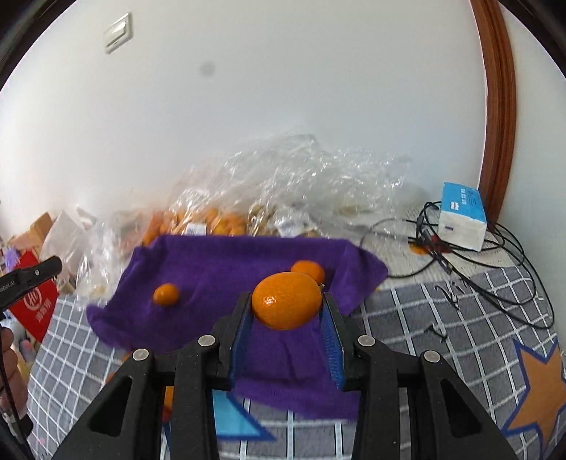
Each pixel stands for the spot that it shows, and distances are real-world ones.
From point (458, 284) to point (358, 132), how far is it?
307 mm

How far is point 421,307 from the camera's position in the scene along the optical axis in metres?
0.213

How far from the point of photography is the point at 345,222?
1.156 ft

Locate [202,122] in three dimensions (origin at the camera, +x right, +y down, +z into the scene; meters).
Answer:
(-0.158, -0.214, 0.387)

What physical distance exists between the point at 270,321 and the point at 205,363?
42 millimetres

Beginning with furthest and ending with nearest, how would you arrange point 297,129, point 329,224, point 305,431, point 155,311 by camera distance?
point 297,129 → point 329,224 → point 155,311 → point 305,431

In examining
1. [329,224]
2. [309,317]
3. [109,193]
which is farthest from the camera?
[109,193]

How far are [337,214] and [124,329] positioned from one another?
1.226 feet

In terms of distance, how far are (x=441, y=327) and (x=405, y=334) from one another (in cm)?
4.4

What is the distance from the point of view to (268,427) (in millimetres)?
143

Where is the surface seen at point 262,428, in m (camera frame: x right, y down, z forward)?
(-0.020, 0.179, 0.143)

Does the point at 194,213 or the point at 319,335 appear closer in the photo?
the point at 319,335

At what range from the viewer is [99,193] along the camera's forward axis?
494 mm

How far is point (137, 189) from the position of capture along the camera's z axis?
1.569ft

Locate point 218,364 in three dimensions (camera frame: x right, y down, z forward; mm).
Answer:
(-23, 46, 66)

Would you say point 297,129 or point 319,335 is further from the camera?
point 297,129

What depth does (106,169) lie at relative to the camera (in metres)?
0.452

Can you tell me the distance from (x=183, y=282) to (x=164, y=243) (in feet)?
0.330

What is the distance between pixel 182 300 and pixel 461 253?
43.1cm

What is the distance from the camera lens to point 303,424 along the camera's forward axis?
14.2cm

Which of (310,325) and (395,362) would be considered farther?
(310,325)

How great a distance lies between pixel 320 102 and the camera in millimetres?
351

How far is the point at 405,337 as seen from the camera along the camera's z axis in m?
0.192
